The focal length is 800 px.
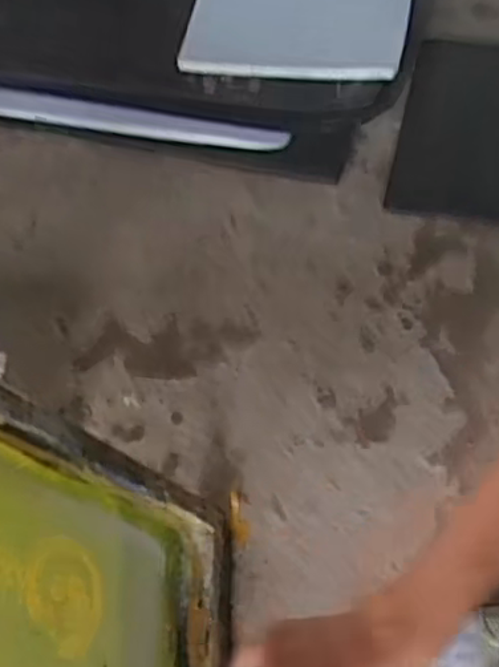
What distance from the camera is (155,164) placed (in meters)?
0.982

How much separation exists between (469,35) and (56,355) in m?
0.708

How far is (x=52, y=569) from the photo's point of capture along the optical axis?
0.556m

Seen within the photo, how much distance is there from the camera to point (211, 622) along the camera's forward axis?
0.642 metres

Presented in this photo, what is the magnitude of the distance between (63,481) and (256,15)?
2.655 ft

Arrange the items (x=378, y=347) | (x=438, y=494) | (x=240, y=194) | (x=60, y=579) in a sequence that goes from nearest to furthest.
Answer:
1. (x=60, y=579)
2. (x=438, y=494)
3. (x=378, y=347)
4. (x=240, y=194)

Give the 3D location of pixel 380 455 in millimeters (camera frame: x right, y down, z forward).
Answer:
(125, 116, 751)

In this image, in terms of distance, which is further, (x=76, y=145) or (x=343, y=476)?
(x=76, y=145)

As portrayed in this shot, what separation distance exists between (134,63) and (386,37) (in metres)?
0.366

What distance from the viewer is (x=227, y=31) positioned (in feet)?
3.949

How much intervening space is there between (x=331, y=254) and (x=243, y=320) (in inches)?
5.11

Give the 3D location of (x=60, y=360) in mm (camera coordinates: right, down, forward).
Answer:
(-198, 33, 893)

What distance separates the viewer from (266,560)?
704mm

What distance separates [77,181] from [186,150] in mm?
129

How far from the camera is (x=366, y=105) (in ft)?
3.127

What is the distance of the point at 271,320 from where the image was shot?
2.792 ft

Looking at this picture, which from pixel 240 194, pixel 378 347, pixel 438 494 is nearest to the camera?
pixel 438 494

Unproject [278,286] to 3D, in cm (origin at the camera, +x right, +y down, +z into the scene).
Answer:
(3.3, -4.8, 88.3)

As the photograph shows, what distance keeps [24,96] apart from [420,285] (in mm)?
492

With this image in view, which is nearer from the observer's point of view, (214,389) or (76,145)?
(214,389)

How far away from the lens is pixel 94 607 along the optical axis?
582 millimetres

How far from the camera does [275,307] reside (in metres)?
0.863
